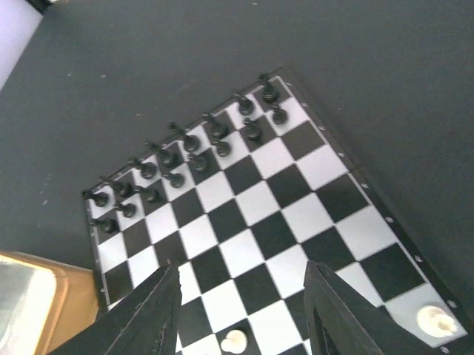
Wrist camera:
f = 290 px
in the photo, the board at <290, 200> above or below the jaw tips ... above
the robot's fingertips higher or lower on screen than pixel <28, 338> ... higher
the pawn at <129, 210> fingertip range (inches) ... 9.2
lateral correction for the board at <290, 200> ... right
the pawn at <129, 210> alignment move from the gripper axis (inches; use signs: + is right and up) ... [-4.5, -3.5]
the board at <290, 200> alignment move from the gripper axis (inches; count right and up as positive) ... [1.7, -2.1]
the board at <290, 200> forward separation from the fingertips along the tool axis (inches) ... 5.7
